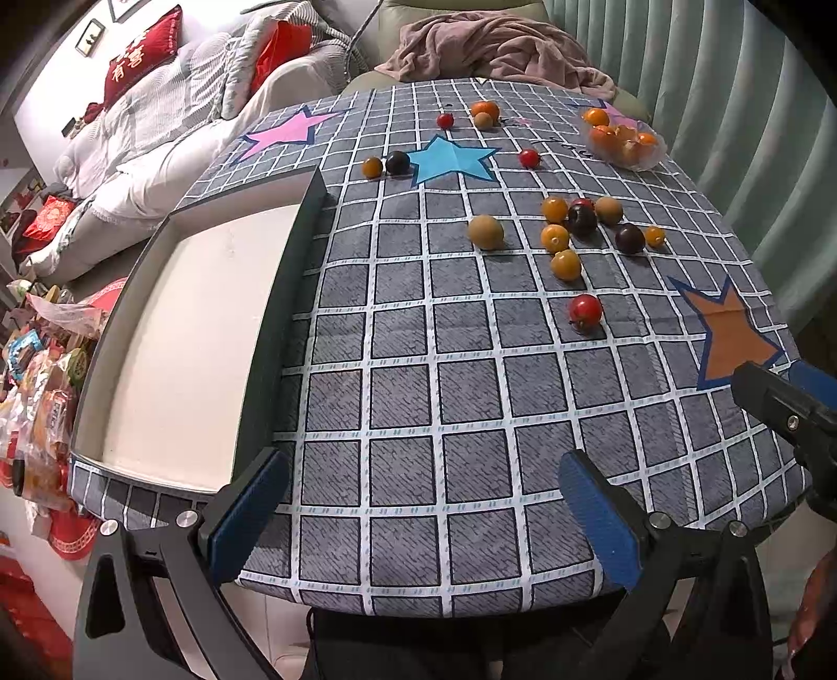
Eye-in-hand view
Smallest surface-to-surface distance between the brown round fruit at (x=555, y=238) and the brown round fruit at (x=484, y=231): 1.2 in
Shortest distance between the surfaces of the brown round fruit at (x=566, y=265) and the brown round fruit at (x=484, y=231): 1.5 in
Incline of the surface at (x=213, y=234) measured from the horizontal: 3°
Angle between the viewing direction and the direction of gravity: 31°
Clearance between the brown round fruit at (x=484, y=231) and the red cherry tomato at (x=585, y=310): 2.8 in
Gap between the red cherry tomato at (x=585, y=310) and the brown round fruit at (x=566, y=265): 1.0 in
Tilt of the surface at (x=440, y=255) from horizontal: 0°
